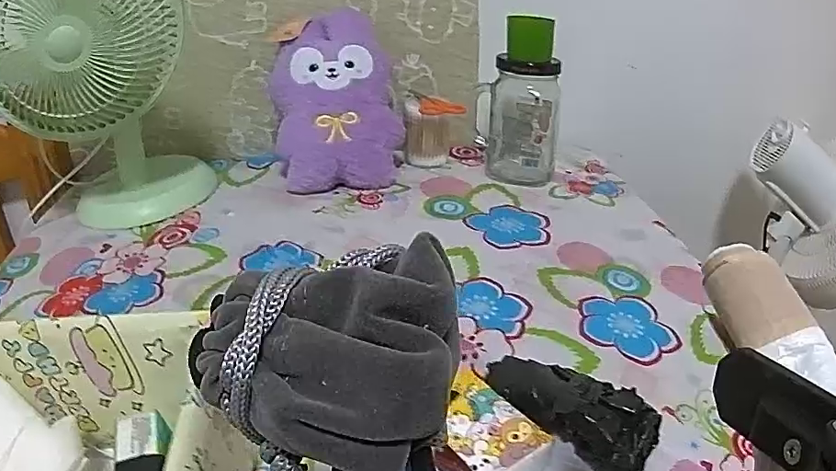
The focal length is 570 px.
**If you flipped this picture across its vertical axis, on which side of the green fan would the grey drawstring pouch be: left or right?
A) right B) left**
B

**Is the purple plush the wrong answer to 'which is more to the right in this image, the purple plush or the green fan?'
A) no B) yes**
A

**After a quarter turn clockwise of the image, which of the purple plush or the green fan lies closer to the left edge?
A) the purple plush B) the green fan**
A

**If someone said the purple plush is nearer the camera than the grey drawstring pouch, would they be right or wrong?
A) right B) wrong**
B

